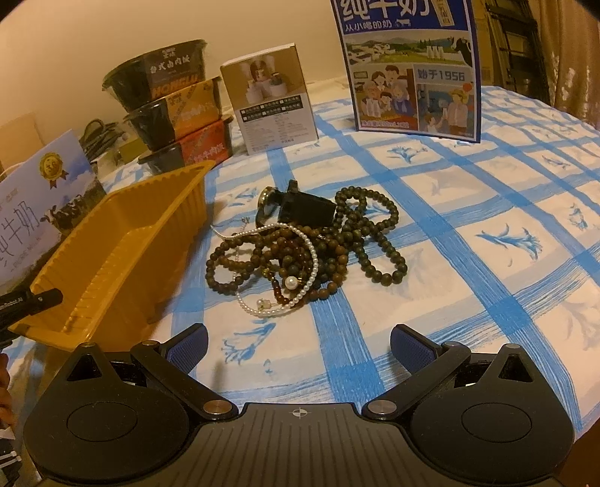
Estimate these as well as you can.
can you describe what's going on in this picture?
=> a robot gripper is facing a table covered with a blue and white checked cloth, with a tangle of beaded jewelry and a black item in the middle. a yellow plastic basket sits to the left, and printed boxes and some stacked containers stand around the back and side.
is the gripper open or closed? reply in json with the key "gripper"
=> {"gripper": "open"}
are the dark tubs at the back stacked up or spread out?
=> stacked up
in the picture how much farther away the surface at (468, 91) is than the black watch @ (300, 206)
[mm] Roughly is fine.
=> 76 millimeters
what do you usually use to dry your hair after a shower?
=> a towel or a hair dryer
